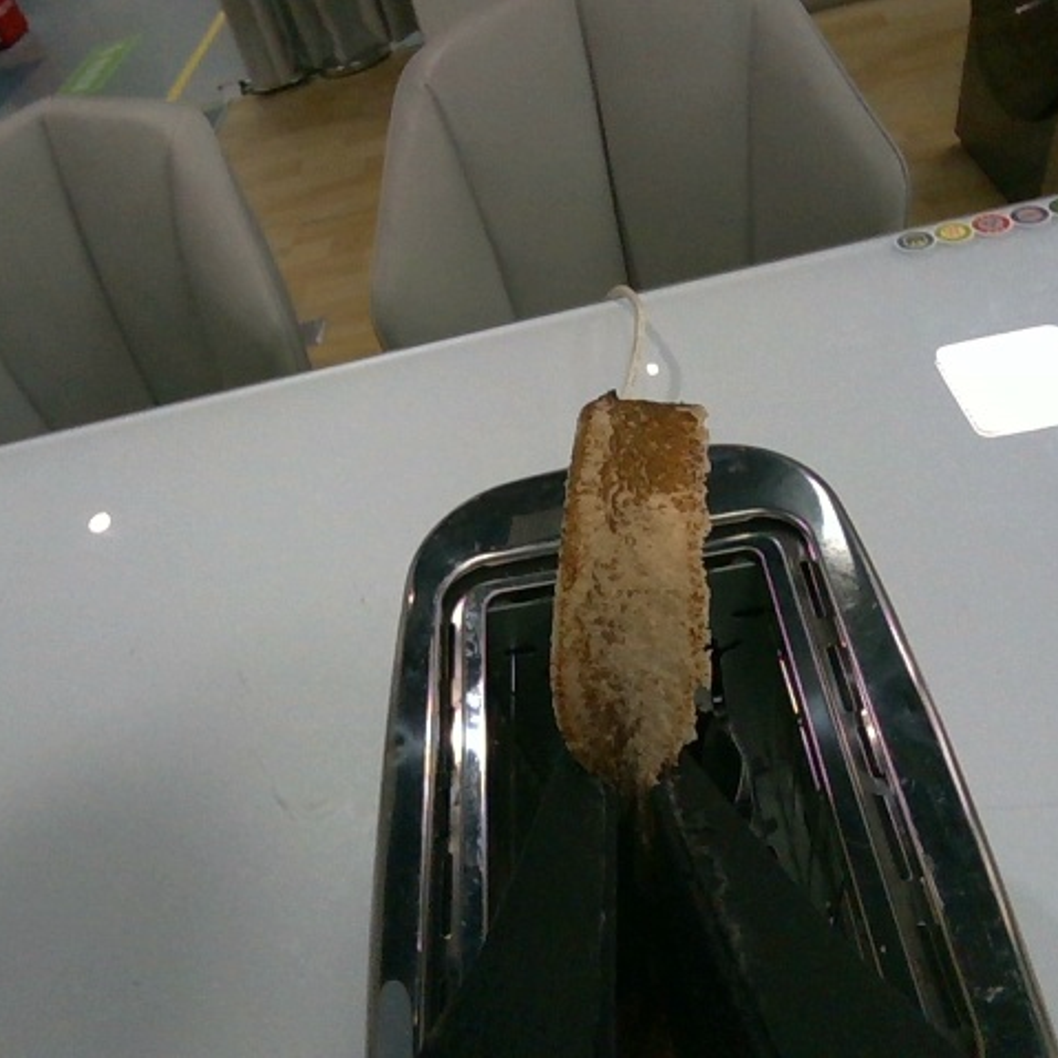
Prompt: how long is the thing, the bread
[metres] A rough figure will do.
Response: I'd say 0.04 metres.

Prompt: I want to know how far the bread is from the camera. [metres] A rough figure will do.
Response: 0.09 metres or so.

Prompt: Determine whether the bread is wider than 0.033 metres. Reply YES or NO.
Response: NO

